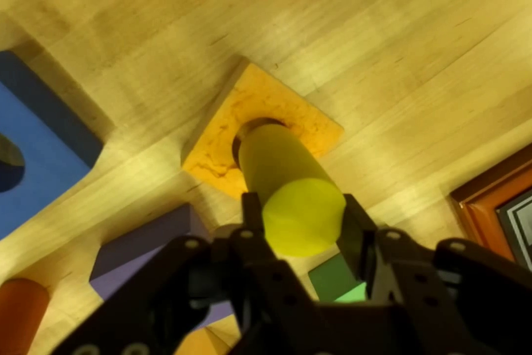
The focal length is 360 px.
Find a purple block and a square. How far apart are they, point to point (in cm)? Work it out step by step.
Purple block: pixel (152, 241), depth ≈ 23.3 cm
Square: pixel (258, 96), depth ≈ 20.5 cm
Gap in the image plane ≈ 11.0 cm
Depth gap = 23.3 - 20.5 = 2.8 cm
Straight-line distance = sqrt(gap in the image plane^2 + depth gap^2) = sqrt(11.0^2 + 2.8^2) = 11.4 cm
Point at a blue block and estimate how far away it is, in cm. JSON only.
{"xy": [32, 148], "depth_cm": 18.7}
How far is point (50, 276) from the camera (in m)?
0.267
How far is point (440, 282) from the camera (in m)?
0.094
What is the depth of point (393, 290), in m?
0.097
